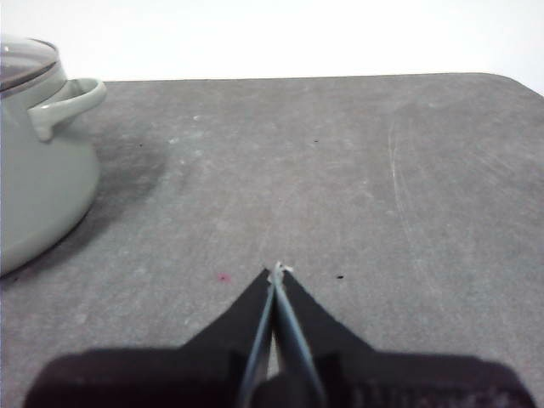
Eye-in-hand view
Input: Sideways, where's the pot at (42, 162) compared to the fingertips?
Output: About 171 mm to the left.
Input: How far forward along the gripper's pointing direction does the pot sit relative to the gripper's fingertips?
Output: About 156 mm along the axis.
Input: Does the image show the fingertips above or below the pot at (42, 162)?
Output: The fingertips appear below the pot at (42, 162) in the image.
